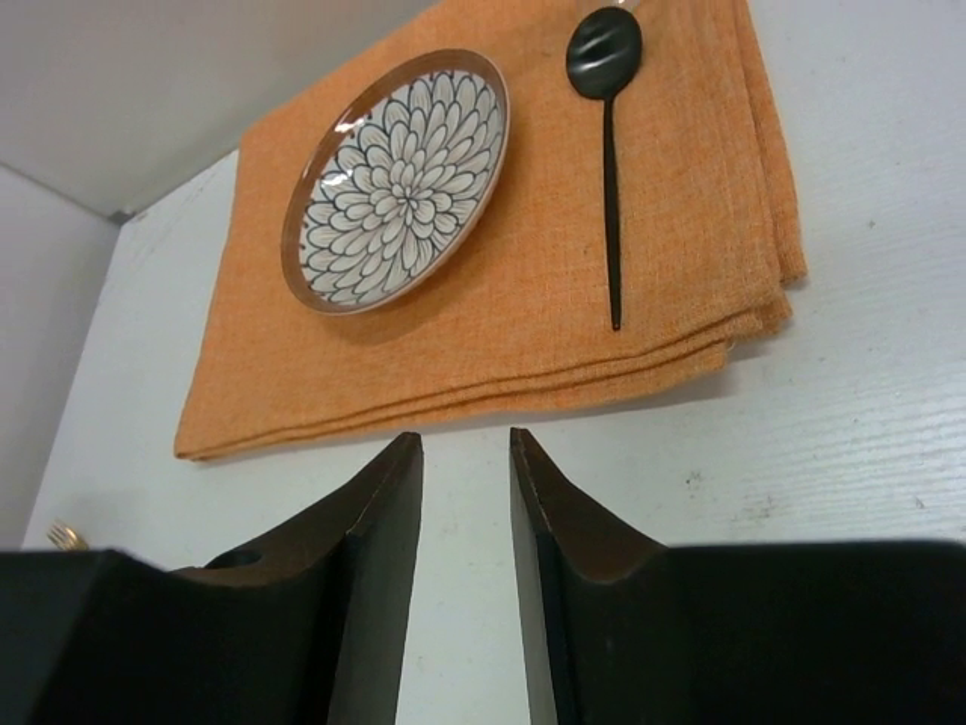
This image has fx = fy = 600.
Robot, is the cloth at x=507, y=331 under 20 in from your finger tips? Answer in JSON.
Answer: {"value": true}
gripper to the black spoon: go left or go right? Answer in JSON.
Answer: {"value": "right"}
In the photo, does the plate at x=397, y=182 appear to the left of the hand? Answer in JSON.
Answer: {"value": true}
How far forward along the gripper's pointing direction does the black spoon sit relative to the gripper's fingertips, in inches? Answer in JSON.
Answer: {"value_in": 11.1}
